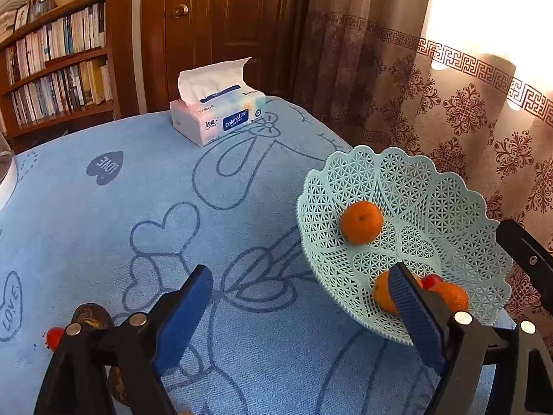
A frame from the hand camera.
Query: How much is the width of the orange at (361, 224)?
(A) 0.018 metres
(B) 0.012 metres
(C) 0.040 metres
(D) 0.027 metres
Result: C
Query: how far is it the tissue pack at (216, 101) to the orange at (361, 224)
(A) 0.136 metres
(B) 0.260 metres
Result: B
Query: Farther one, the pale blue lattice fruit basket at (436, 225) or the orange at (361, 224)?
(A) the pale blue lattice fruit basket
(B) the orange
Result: A
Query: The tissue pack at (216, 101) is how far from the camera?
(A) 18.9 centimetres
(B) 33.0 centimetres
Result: B
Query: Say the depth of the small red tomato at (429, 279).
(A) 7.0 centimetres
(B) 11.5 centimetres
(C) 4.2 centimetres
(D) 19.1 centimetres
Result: D
